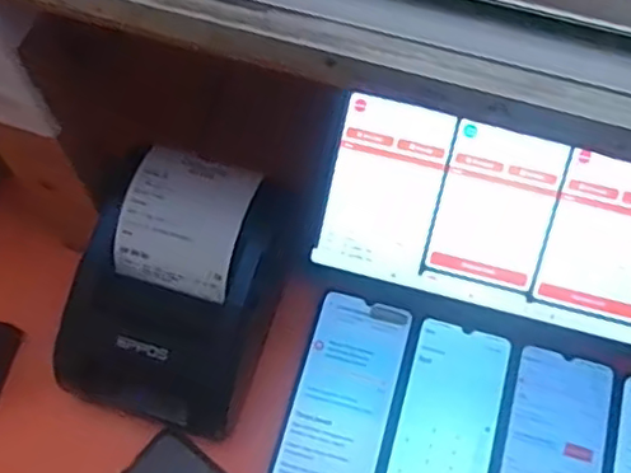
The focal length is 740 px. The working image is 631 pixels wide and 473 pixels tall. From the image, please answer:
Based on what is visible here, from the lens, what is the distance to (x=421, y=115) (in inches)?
19.70

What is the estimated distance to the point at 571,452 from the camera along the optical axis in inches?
20.46

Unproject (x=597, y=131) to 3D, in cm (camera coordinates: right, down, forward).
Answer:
(10.9, -4.1, 28.2)

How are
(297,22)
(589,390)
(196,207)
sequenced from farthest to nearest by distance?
1. (589,390)
2. (196,207)
3. (297,22)

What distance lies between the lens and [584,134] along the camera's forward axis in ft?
0.932

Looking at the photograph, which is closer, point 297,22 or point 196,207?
point 297,22

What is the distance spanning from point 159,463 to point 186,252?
0.153m

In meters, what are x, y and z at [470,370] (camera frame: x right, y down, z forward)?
(0.116, 0.100, 0.547)

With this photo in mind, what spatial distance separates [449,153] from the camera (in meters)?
0.505

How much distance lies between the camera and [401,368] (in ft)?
1.798

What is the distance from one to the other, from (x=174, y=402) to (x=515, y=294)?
24.8 cm

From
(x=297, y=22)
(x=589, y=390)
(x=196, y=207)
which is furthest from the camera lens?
(x=589, y=390)

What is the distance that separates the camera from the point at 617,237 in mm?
496

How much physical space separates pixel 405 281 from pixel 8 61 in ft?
0.958

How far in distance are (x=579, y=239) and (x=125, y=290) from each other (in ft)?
1.030

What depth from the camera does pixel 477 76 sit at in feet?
0.942

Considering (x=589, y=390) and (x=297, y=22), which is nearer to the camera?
(x=297, y=22)

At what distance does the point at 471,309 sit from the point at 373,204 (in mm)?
120

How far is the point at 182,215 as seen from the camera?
0.490 meters

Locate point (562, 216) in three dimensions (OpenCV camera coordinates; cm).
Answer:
(17.0, -1.4, 50.1)

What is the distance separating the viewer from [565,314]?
0.510m

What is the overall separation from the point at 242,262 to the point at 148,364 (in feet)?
0.322
